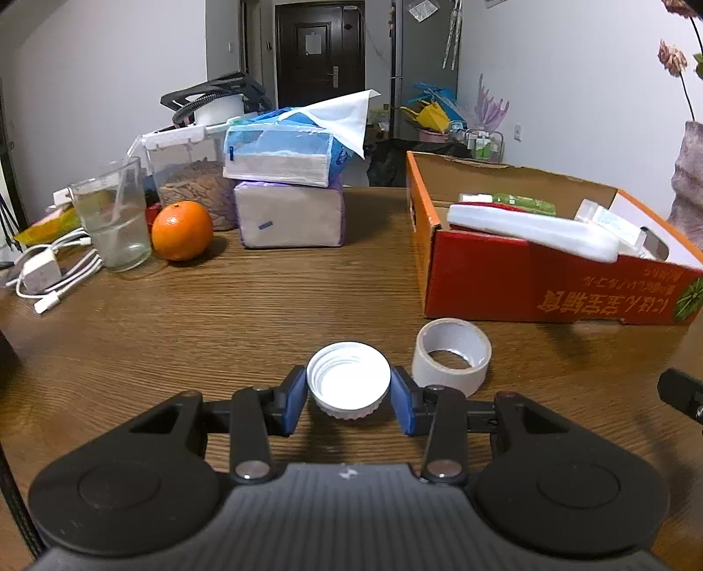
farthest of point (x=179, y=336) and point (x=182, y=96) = point (x=182, y=96)
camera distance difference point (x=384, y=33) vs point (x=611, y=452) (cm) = 325
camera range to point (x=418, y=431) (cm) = 10
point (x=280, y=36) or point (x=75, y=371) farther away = point (x=280, y=36)
